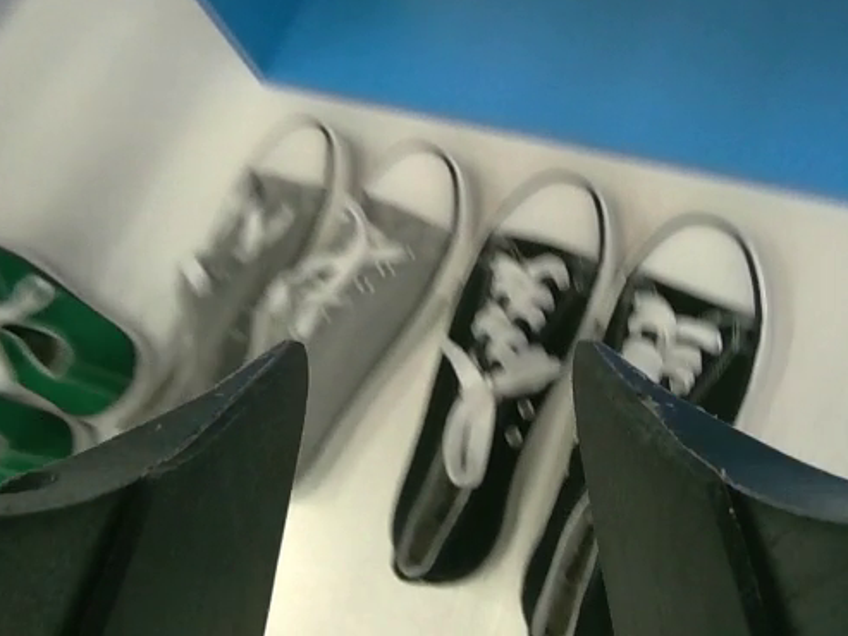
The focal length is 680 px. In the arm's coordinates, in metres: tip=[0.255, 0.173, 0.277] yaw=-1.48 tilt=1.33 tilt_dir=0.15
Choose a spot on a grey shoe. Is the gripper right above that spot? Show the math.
Grey shoe: pixel (355, 294)
Spot straight below the gripper: (548, 496)
Gap right in the image ≈ -0.103 m
Gap up in the image ≈ 0.111 m
Image right, in the arm's axes = (cos(yaw), sin(yaw)) = (cos(-1.48), sin(-1.48)) = (0.091, -0.996)
Image up, in the arm's axes = (-sin(yaw), cos(yaw)) = (0.996, 0.091)
Move = gap right · image right + gap up · image up = -0.103 · (0.091, -0.996) + 0.111 · (0.996, 0.091) = (0.101, 0.113) m
New position = tip + move = (0.255, 0.173) + (0.101, 0.113) = (0.356, 0.286) m
Length of the move = √(0.101² + 0.113²) = 0.152 m
Lined up (within 0.02 m)? 0.152 ≥ 0.02, so no
